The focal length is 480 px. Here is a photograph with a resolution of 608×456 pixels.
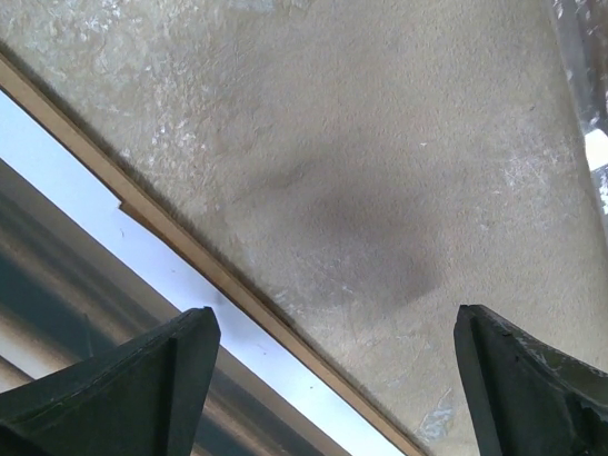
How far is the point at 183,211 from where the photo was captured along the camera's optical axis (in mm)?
158

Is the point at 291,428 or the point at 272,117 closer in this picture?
the point at 272,117

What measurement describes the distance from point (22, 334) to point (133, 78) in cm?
9.9

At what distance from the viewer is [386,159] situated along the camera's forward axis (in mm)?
145

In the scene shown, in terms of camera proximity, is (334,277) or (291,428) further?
(291,428)

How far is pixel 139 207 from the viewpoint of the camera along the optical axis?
152 millimetres

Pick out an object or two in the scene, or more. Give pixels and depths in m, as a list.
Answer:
- pane (596, 76): 0.129 m

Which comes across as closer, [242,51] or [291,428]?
[242,51]

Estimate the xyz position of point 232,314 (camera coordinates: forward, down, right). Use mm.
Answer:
(166, 29, -24)

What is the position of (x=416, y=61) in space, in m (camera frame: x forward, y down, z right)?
(0.133, -0.047, 0.032)

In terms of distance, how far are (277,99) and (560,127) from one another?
0.09m

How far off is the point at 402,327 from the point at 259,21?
0.360ft

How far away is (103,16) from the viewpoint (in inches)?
5.34

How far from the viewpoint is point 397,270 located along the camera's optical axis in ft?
0.53

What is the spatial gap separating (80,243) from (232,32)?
0.08 meters

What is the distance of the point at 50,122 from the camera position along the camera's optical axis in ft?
0.47

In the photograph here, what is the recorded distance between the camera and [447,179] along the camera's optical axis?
14.6cm

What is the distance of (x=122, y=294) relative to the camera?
0.546 ft
